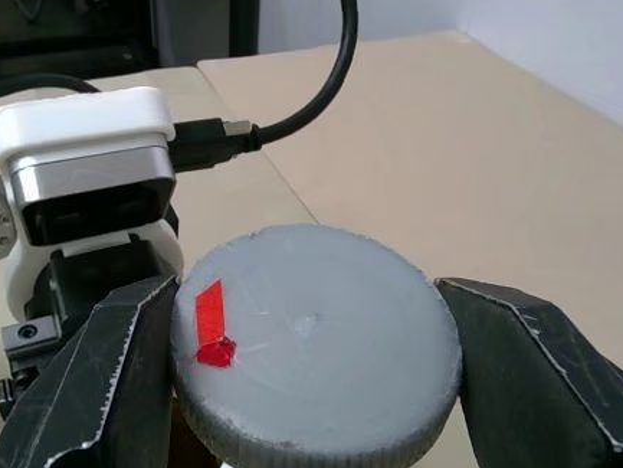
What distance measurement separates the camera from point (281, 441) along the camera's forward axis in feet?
0.25

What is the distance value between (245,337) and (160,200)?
8.5 centimetres

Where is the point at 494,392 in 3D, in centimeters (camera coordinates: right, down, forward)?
(2.6, 2.3, 8.3)

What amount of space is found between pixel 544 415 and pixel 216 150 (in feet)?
0.44

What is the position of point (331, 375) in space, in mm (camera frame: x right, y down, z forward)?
(3, 21, 85)

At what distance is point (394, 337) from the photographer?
9.2cm

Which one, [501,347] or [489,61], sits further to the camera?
[489,61]

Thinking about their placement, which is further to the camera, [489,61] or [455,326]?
[489,61]

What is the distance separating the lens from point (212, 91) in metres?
0.66

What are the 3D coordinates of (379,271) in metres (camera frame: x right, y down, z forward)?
(0.012, 0.007, 0.102)

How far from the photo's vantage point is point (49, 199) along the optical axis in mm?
137

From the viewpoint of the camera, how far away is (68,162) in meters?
0.14

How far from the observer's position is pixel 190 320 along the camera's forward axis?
9.0 centimetres

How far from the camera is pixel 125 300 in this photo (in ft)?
0.27

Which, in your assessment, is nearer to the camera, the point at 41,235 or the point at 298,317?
the point at 298,317

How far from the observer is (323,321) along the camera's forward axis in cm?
9.2

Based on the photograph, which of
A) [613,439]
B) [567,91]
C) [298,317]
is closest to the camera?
[613,439]

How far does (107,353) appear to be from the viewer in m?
0.07

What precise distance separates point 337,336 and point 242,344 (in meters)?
0.01

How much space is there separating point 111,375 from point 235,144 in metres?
0.13

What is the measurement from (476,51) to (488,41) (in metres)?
0.06

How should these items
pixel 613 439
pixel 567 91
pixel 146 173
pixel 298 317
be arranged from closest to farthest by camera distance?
pixel 613 439
pixel 298 317
pixel 146 173
pixel 567 91

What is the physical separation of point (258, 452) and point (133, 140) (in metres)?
0.10
